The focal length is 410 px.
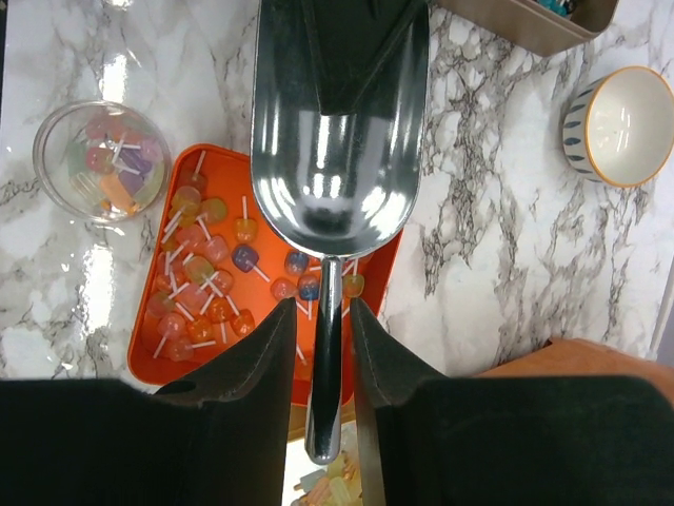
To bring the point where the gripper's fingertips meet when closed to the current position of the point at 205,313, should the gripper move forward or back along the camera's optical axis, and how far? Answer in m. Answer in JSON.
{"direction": "forward", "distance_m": 0.213}

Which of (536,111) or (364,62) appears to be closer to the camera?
(364,62)

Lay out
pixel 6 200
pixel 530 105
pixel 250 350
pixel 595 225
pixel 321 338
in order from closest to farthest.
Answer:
1. pixel 250 350
2. pixel 321 338
3. pixel 6 200
4. pixel 530 105
5. pixel 595 225

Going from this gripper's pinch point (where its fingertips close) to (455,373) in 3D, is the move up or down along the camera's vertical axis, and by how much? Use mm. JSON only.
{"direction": "down", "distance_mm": 108}

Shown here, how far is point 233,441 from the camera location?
0.204 feet

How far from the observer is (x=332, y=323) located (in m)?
0.140

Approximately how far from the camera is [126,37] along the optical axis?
31.8 cm

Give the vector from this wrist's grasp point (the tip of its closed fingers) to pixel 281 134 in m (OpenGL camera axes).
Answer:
(-0.015, 0.063, 0.001)

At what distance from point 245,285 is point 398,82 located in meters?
0.259

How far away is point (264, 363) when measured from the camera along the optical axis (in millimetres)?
90

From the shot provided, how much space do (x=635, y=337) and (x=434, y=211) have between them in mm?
325

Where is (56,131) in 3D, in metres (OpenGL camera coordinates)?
(-0.219, 0.096, -0.315)

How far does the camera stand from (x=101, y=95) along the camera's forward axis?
320mm

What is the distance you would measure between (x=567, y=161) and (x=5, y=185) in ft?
1.698

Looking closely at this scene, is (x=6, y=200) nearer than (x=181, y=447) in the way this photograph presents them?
No

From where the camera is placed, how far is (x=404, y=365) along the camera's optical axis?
8.7 cm

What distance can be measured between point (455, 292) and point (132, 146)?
32.8cm

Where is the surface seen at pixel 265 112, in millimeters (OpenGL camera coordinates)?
(-26, 51, -146)

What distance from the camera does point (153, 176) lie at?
334 millimetres

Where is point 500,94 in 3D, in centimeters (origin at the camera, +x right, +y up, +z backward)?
(16.0, 15.9, -40.7)

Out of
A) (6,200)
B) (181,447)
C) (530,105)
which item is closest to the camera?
(181,447)

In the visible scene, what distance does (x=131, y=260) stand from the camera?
1.128ft

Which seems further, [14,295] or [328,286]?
[14,295]

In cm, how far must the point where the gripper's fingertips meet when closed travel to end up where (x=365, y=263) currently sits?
24.3

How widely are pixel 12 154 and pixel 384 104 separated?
31.1cm

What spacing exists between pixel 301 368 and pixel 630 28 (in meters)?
0.491

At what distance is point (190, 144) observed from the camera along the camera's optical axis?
0.342 m
